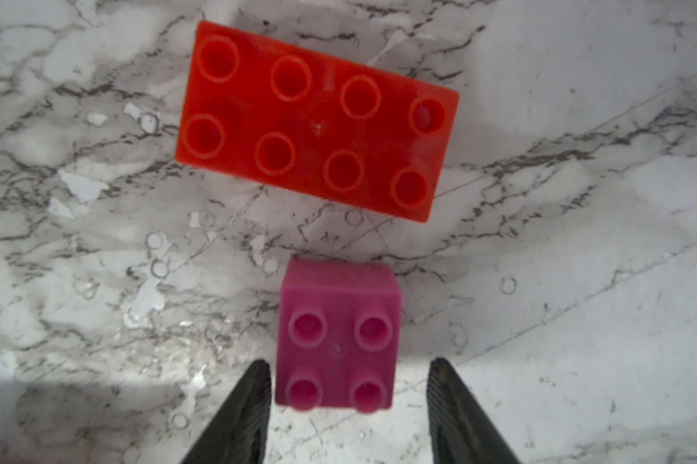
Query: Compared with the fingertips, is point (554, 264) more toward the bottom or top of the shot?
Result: top
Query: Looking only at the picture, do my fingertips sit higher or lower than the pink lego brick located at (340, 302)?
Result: lower
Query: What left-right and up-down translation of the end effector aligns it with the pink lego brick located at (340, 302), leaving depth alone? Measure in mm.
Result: 3 mm left, 22 mm up
